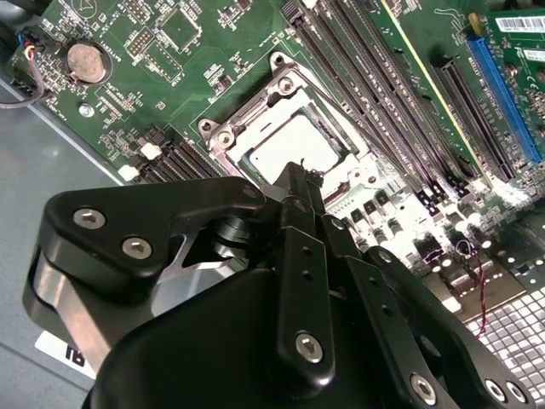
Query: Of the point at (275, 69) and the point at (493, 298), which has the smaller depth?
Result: point at (275, 69)
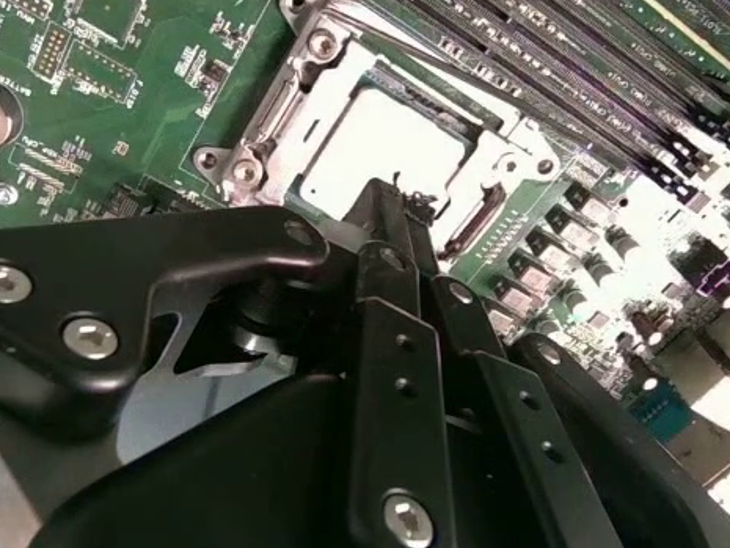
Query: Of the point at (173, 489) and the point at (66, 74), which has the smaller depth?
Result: point at (173, 489)
